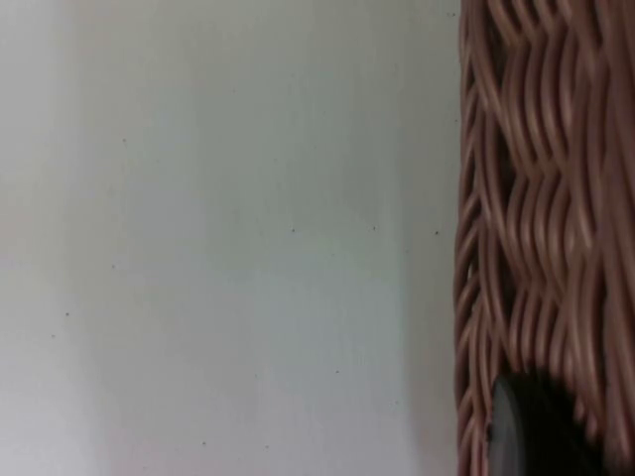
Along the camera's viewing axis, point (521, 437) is 11.5 cm out.
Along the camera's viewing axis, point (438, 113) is 25.2 cm out.
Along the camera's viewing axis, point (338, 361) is 24.8 cm out.
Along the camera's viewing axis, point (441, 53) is 24.8 cm out.
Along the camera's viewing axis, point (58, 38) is 20.3 cm out.
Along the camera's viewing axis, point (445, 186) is 25.9 cm out.
